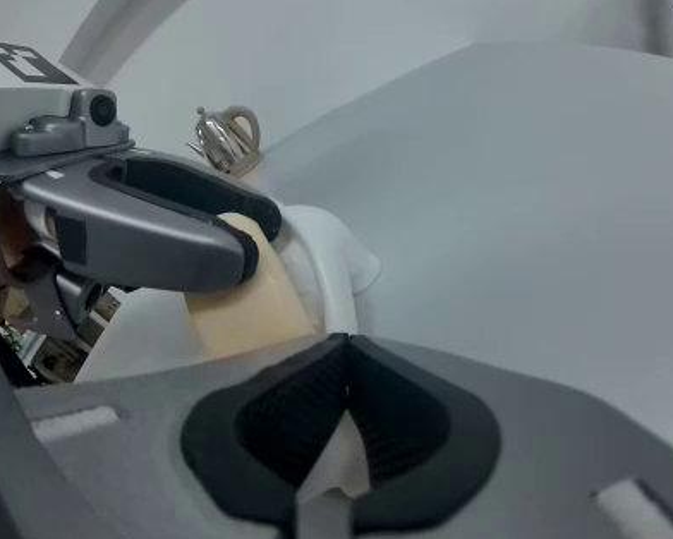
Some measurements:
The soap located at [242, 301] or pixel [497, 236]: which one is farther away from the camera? Pixel [497, 236].
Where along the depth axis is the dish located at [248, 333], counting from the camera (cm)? ~13 cm.
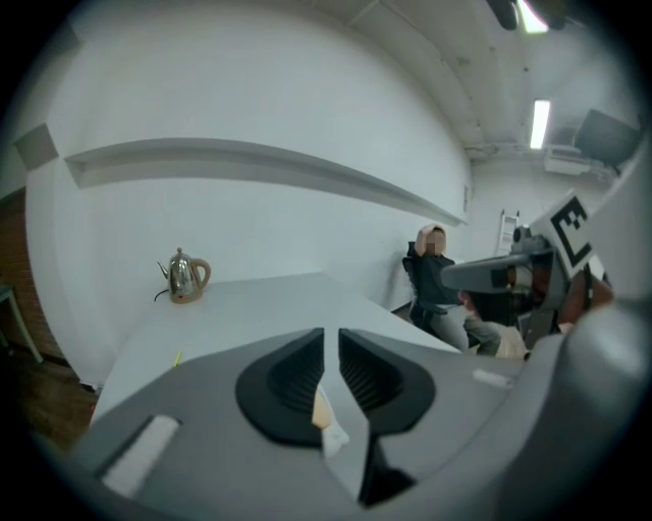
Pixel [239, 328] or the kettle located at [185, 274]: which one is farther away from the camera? The kettle located at [185, 274].
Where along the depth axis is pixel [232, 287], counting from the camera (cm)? ~68 cm.
